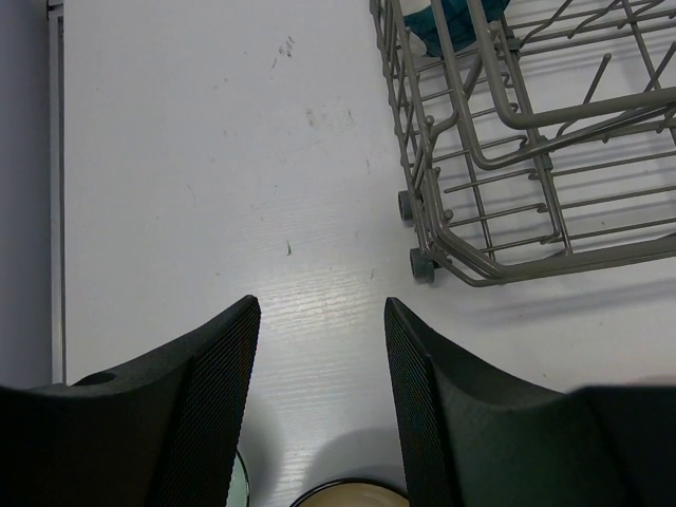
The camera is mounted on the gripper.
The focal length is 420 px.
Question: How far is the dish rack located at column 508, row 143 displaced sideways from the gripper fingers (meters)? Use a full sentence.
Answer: With respect to the gripper tips, the lateral displacement of the dish rack located at column 508, row 143 is 0.162 m to the right.

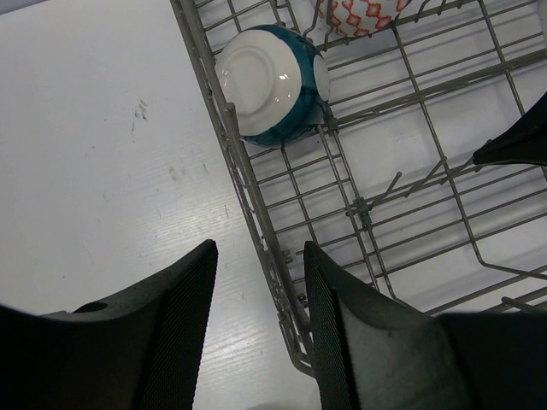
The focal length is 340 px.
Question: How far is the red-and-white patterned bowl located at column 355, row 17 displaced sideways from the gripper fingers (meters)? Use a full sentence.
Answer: With respect to the gripper tips, the lateral displacement of the red-and-white patterned bowl located at column 355, row 17 is 0.084 m to the right.

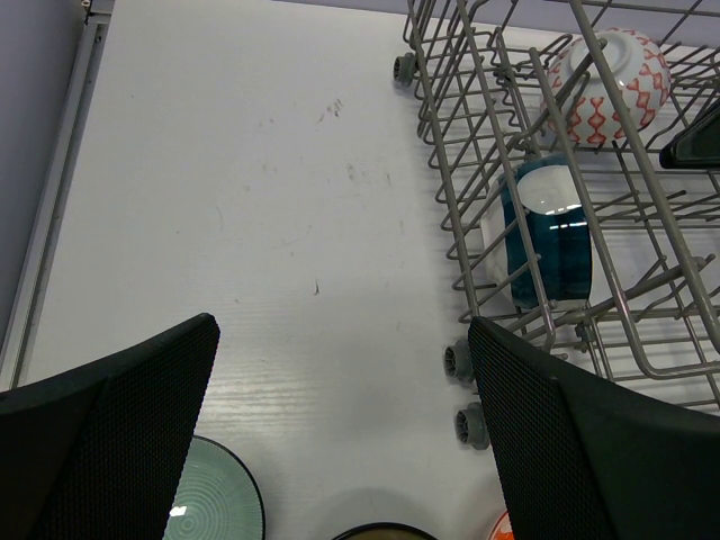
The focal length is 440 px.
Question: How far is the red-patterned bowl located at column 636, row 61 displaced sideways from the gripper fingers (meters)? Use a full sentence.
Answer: With respect to the gripper tips, the lateral displacement of the red-patterned bowl located at column 636, row 61 is 0.239 m to the right.

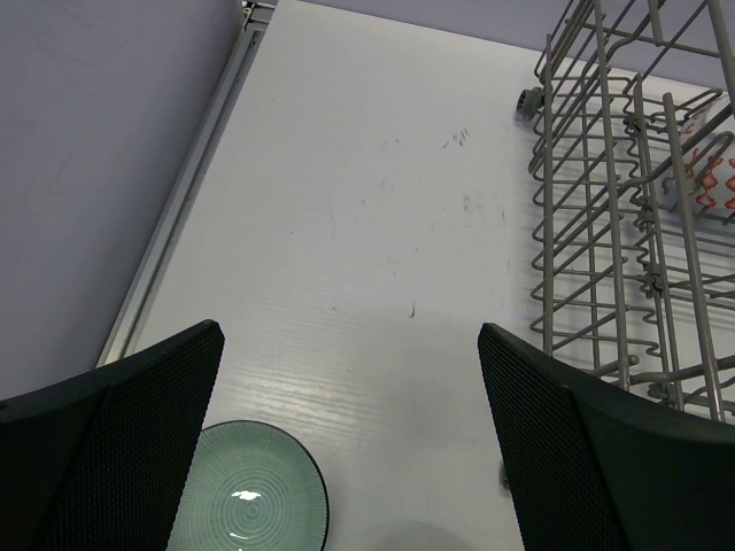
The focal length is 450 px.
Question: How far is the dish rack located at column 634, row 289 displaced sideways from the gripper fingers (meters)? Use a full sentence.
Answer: With respect to the gripper tips, the lateral displacement of the dish rack located at column 634, row 289 is 0.261 m to the right.

